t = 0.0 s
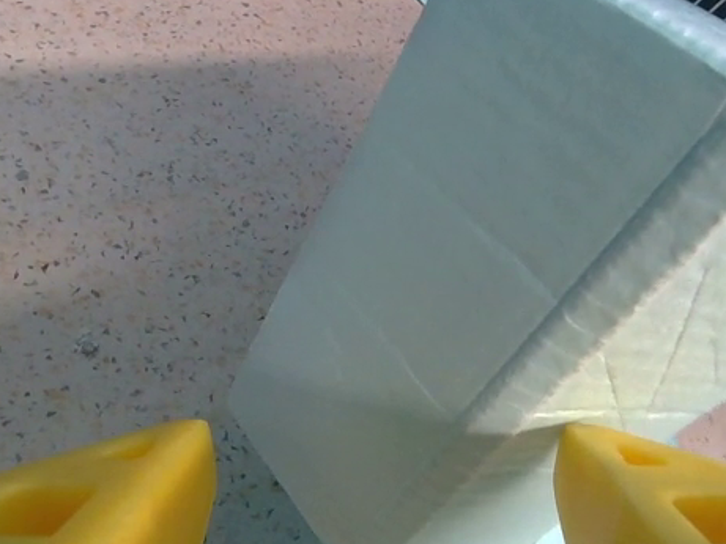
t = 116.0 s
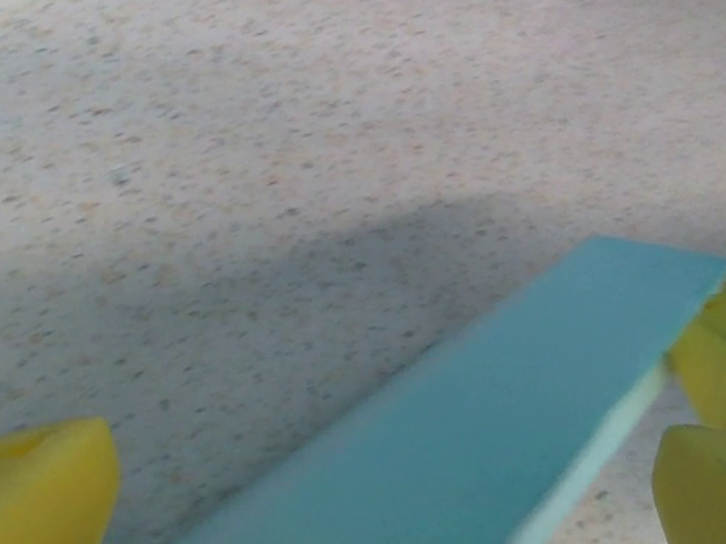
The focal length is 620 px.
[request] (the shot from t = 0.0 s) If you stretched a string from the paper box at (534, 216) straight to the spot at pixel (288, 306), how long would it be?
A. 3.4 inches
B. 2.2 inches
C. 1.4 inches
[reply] B.
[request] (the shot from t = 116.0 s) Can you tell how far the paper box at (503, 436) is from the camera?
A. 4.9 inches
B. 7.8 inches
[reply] A.
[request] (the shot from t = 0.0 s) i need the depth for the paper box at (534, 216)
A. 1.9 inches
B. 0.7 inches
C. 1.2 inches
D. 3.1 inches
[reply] D.
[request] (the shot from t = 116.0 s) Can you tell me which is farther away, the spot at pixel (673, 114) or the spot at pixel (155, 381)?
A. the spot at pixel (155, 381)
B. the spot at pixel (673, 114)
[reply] B.
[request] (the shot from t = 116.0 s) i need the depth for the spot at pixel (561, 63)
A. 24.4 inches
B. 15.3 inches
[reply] B.
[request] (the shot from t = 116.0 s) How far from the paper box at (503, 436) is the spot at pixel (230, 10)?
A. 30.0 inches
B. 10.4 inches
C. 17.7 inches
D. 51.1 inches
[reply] B.
